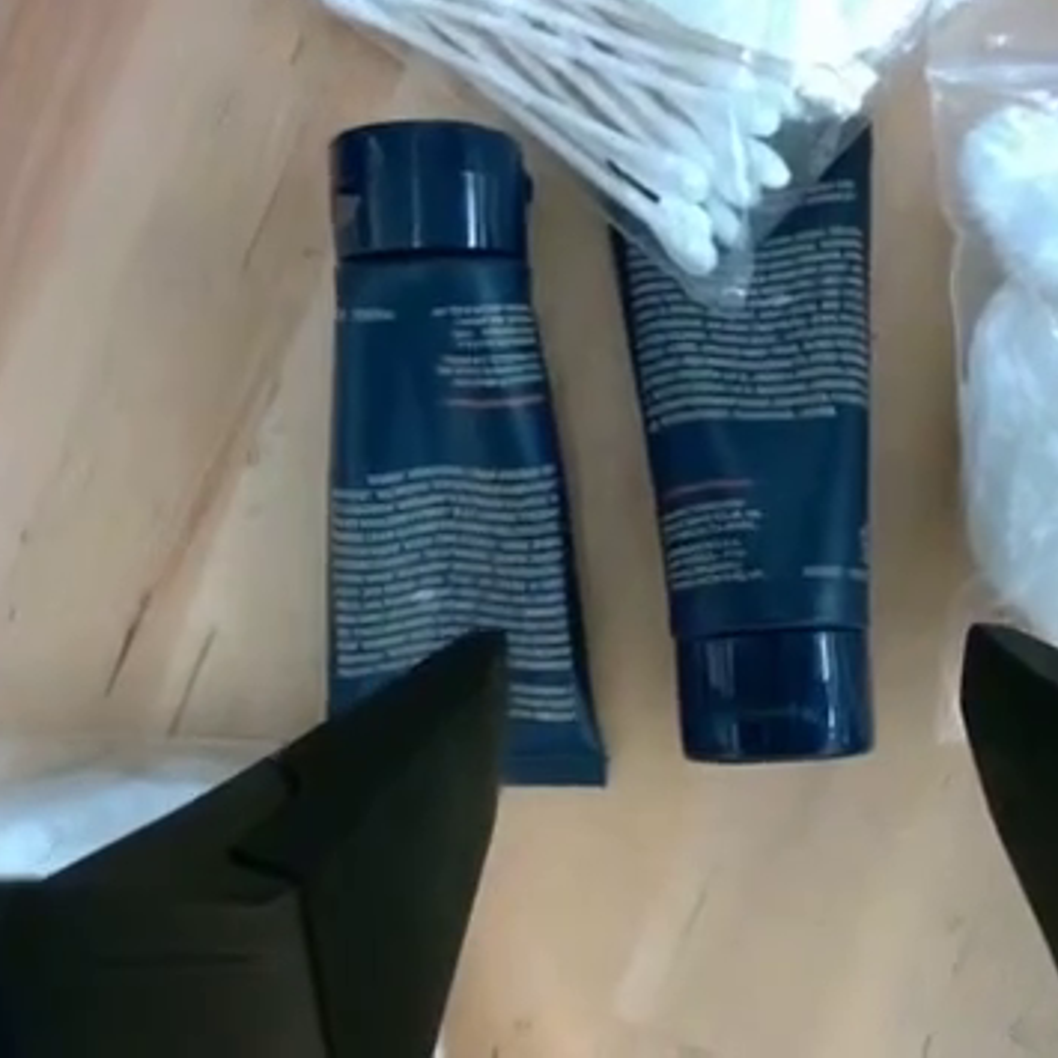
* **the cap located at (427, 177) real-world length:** 2.7 cm.
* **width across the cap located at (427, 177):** 1.8 cm.
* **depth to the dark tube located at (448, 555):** 14.6 cm.
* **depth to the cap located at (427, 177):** 13.4 cm.
